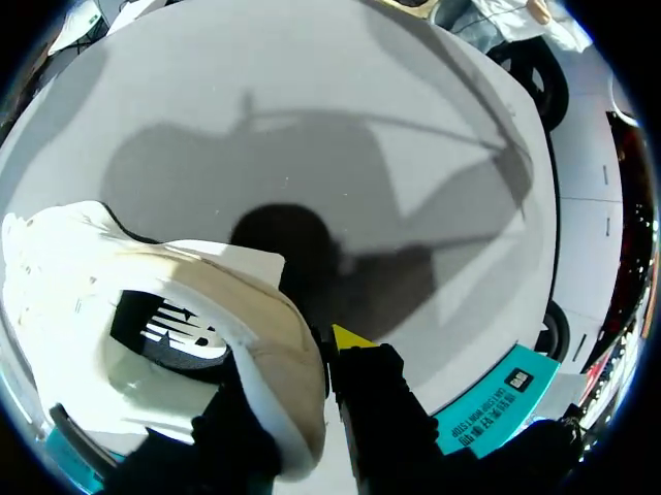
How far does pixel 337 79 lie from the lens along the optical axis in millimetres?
142

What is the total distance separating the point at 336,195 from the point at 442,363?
0.24 metres

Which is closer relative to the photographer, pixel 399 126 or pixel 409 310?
pixel 399 126

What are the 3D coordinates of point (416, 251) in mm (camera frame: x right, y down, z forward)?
(81, 4, 180)

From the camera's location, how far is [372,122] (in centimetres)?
15.5

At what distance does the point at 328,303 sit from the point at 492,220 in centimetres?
22.9

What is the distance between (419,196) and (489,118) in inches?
8.28

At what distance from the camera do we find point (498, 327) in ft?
0.85

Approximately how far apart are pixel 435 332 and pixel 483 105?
316 mm

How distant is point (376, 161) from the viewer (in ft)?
0.52

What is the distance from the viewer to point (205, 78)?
4.40 inches

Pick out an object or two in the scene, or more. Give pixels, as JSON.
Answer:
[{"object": "pale insole", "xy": [134, 371]}]

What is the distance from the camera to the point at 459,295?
0.21 meters

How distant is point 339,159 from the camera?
15.1cm

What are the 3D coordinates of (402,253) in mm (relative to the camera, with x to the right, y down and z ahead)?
(65, 5, 176)

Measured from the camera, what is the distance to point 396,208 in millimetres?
169

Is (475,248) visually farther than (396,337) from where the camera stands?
Yes

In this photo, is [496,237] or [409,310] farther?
[496,237]
